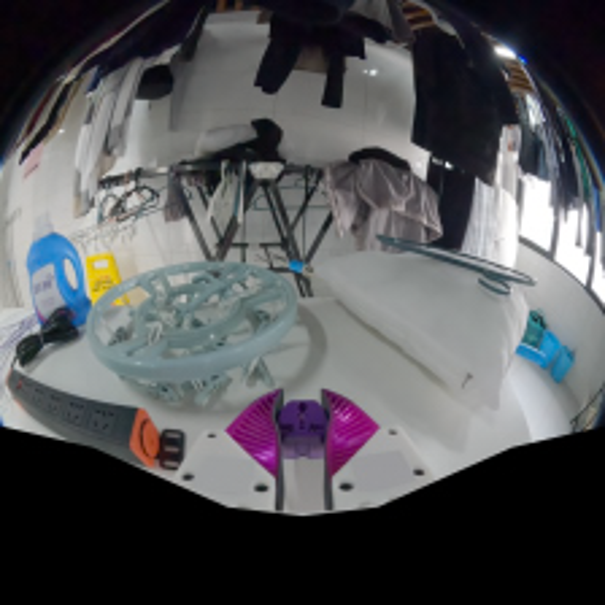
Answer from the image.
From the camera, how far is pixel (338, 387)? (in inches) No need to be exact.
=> Depth: 11 inches.
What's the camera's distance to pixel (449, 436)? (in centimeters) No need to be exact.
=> It's roughly 19 centimeters from the lens.
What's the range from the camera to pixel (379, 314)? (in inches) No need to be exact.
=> It's 12 inches away.
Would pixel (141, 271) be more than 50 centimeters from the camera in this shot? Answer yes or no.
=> yes
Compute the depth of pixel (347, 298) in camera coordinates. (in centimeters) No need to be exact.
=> Its depth is about 37 centimeters.
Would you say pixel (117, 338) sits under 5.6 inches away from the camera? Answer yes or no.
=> no
